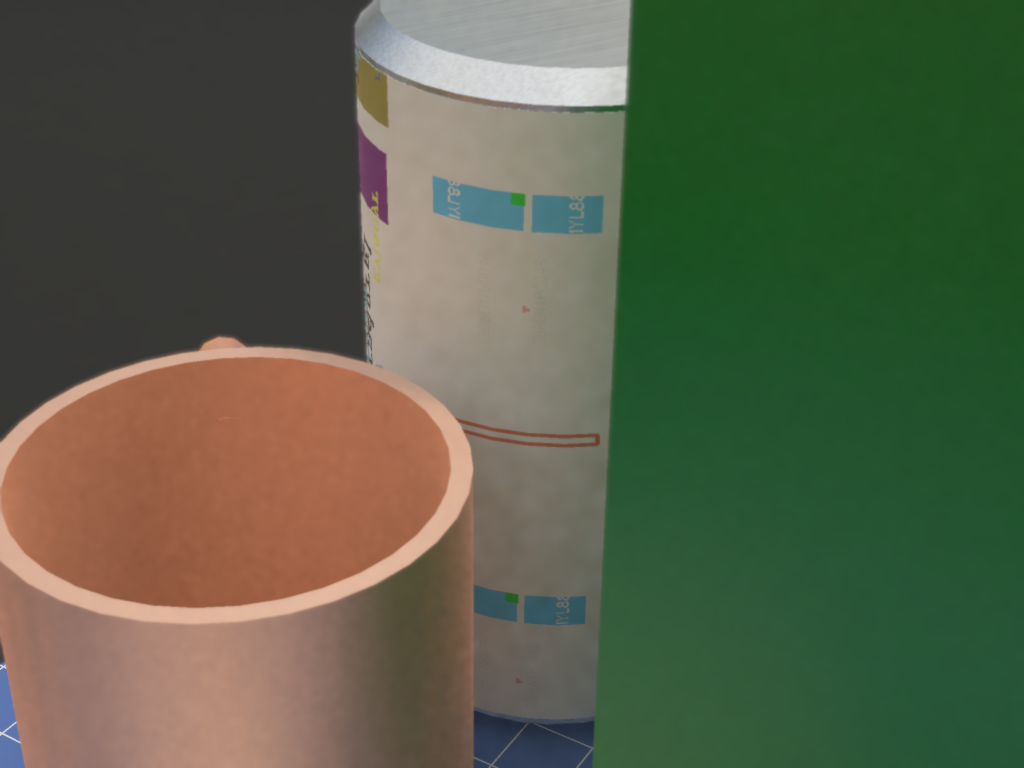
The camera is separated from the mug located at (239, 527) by twenty-seven centimetres.
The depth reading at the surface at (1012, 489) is fifteen centimetres.
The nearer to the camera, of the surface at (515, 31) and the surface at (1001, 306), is the surface at (1001, 306).
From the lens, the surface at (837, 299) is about fifteen centimetres away.
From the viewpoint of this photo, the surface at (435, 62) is twenty-four centimetres away.
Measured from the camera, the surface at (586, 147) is twenty-three centimetres away.
